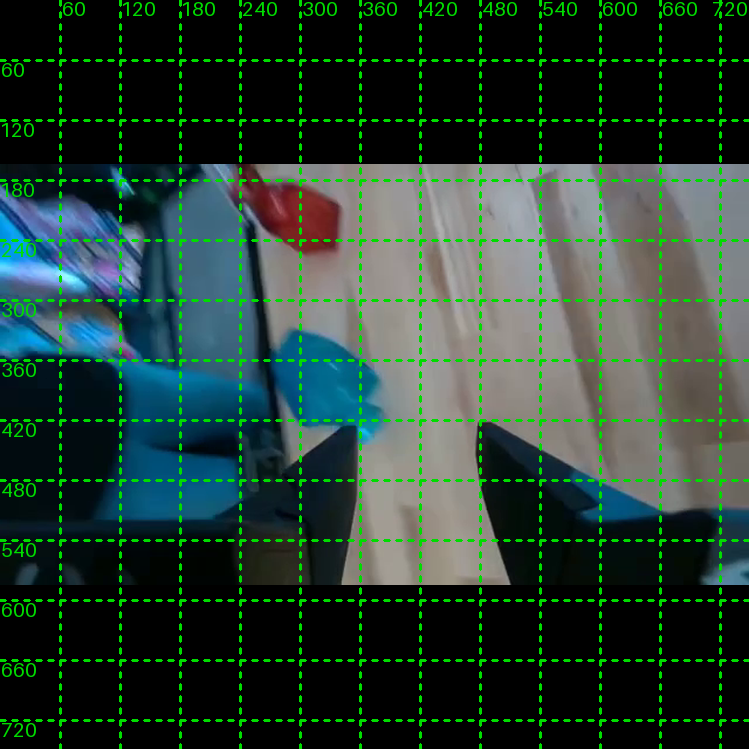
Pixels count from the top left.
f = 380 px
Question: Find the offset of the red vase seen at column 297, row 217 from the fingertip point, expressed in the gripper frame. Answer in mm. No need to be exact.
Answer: 95 millimeters left, 70 millimeters up, 309 millimeters forward

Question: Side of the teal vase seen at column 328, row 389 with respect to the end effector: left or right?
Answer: left

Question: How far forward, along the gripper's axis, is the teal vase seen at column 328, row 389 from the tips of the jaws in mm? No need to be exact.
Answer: about 230 millimeters

